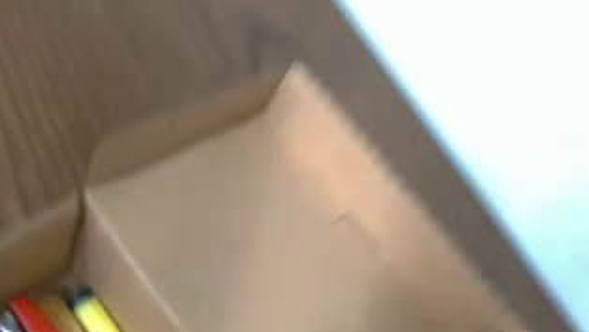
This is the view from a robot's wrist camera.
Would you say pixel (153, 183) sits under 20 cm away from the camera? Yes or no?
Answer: no
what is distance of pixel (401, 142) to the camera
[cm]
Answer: 51.5 cm
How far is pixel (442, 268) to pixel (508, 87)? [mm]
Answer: 203 mm
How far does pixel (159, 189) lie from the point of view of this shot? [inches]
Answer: 11.9 in
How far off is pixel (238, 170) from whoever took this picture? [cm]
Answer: 33.6 cm
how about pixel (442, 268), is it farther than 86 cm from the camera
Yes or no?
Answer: no
